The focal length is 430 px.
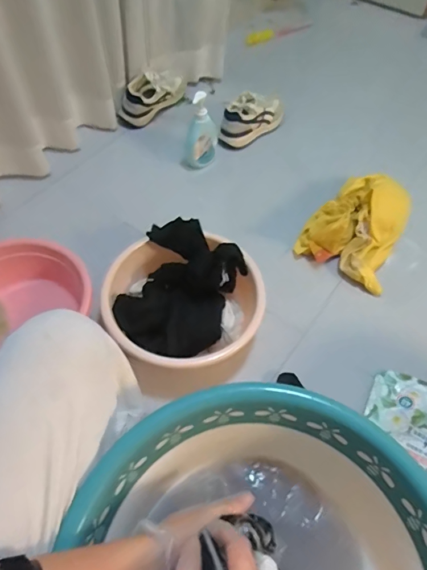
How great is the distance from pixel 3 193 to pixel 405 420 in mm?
1074

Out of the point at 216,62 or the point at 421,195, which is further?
the point at 421,195

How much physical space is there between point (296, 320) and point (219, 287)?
0.235m

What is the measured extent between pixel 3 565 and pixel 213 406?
22.0 cm

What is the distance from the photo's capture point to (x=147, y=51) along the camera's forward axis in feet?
4.279

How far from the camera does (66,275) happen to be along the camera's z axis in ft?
3.217

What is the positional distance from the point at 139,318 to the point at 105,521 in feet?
1.515

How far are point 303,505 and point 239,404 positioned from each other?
6.33 inches

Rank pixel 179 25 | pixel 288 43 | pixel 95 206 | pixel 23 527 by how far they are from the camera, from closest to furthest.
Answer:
pixel 23 527 → pixel 95 206 → pixel 179 25 → pixel 288 43

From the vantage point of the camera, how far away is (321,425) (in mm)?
453

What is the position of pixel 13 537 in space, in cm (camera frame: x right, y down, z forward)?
(-16.4, 20.7, 35.0)

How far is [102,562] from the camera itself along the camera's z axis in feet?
1.157

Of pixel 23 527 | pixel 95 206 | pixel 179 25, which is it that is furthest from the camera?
pixel 179 25

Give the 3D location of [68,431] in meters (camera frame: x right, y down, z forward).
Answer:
(-0.128, 0.130, 0.376)

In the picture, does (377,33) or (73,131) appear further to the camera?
(377,33)

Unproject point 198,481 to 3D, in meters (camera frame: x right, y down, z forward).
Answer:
(-0.018, 0.238, 0.515)

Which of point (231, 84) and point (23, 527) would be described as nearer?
point (23, 527)

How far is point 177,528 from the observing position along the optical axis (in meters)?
0.386

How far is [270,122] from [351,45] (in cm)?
92.5

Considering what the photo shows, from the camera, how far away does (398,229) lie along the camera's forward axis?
3.434ft

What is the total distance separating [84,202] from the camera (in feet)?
3.782

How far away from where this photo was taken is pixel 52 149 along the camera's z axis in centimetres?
121.5

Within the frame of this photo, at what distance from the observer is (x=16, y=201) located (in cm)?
110.3
